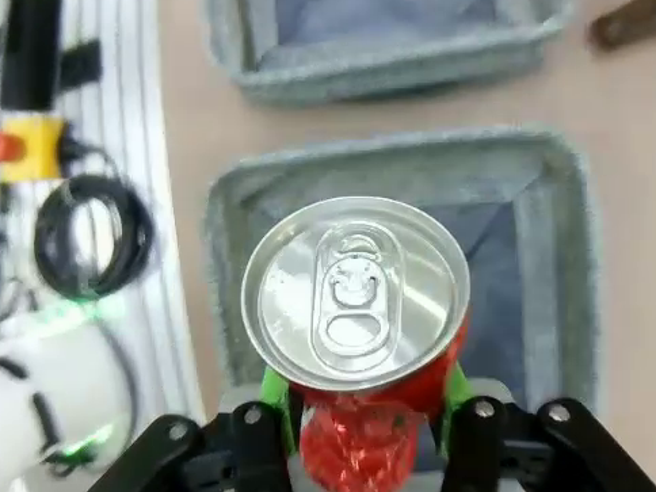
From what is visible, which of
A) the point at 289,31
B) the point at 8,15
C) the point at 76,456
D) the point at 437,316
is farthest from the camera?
the point at 76,456

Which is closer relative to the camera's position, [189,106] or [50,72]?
[189,106]

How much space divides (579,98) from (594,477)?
308 millimetres

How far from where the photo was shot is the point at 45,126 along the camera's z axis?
490 millimetres

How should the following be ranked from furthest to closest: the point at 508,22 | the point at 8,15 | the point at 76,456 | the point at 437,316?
the point at 76,456 → the point at 8,15 → the point at 508,22 → the point at 437,316

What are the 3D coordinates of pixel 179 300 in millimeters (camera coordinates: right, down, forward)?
(-166, 61, 532)

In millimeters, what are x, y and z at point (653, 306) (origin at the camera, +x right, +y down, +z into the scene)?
(250, 49, 319)

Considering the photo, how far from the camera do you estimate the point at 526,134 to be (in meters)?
0.24

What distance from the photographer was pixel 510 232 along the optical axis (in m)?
0.32

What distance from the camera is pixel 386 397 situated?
0.13m

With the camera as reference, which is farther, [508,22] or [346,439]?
[508,22]

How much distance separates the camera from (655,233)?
31.4 cm

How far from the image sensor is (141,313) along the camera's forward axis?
53.4 centimetres

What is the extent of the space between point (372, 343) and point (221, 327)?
0.18 m

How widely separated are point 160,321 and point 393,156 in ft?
1.16

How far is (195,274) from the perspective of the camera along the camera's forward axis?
1.226 feet

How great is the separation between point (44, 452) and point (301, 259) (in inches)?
16.76

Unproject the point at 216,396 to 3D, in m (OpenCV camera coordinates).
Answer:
(-0.091, 0.122, 0.380)

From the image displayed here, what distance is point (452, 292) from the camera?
0.12m

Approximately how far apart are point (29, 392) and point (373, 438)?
15.82 inches

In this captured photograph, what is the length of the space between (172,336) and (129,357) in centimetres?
6.4

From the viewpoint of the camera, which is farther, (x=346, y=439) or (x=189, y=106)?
(x=189, y=106)

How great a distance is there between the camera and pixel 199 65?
0.36 m
